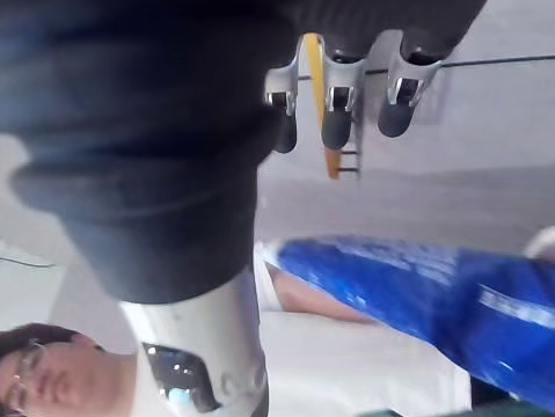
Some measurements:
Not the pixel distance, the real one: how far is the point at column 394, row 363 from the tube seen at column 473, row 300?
Approx. 452 mm.
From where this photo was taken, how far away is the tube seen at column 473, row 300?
Approx. 123 mm.
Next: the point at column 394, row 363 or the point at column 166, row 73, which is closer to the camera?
The point at column 166, row 73.
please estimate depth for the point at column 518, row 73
Approx. 465 mm.
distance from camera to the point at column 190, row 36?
Approx. 49 mm.
